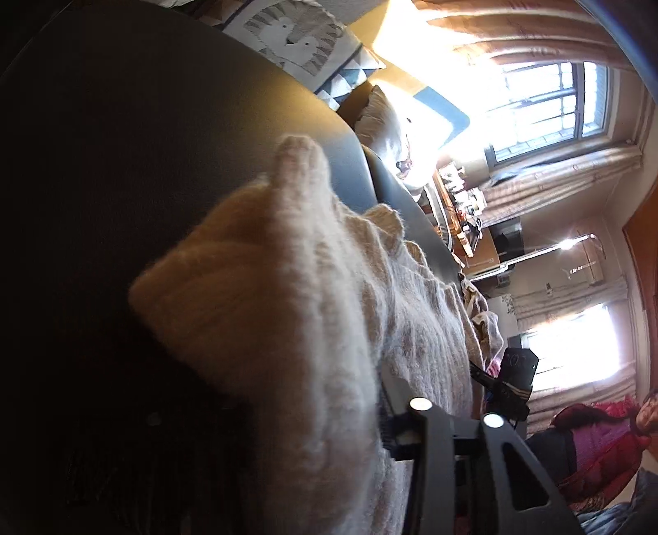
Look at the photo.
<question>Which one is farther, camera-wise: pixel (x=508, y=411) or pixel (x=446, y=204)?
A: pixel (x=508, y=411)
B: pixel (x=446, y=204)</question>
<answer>B</answer>
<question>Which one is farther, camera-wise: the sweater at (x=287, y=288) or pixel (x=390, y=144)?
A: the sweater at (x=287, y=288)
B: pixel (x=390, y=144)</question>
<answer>B</answer>
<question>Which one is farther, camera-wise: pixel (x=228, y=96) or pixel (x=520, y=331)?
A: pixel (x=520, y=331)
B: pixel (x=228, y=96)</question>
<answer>A</answer>
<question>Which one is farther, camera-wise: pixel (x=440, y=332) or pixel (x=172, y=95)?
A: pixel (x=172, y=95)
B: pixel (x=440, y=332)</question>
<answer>B</answer>
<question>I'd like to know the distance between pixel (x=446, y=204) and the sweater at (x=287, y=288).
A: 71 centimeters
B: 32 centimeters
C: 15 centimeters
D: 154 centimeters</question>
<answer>D</answer>
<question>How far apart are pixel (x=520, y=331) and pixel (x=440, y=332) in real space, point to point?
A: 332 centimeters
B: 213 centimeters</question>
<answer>A</answer>
